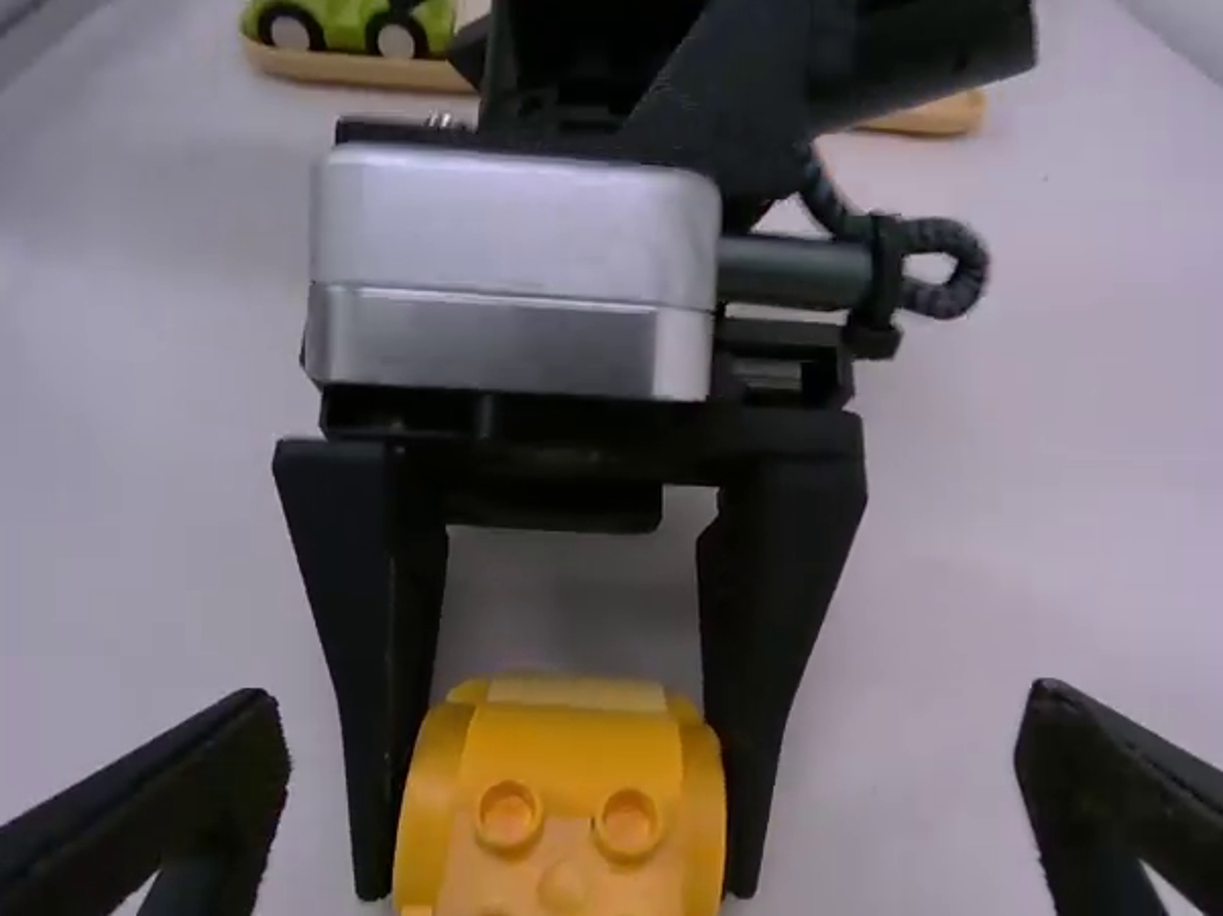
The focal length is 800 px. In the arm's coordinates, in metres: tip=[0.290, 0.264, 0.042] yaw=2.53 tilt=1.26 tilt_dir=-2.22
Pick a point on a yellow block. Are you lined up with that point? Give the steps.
Yellow block: at (566, 794)
Going straight down, the gripper lands at: (622, 840)
Gap right in the image: about -0.009 m
Gap up in the image: about 0.007 m
Image right, in the arm's axes = (cos(yaw), sin(yaw)) = (cos(2.53), sin(2.53)) = (-0.819, 0.574)
Image up, in the arm's axes = (-sin(yaw), cos(yaw)) = (-0.574, -0.819)
Move = gap right * image right + gap up * image up = -0.009 * (-0.819, 0.574) + 0.007 * (-0.574, -0.819) = (0.003, -0.011) m
Target = tip + move = (0.290, 0.264) + (0.003, -0.011) = (0.293, 0.253) m
Distance to move = sqrt(0.003^2 + (-0.011)^2) = 0.011 m
Lined up (within 0.02 m)? 0.011 < 0.02, so yes
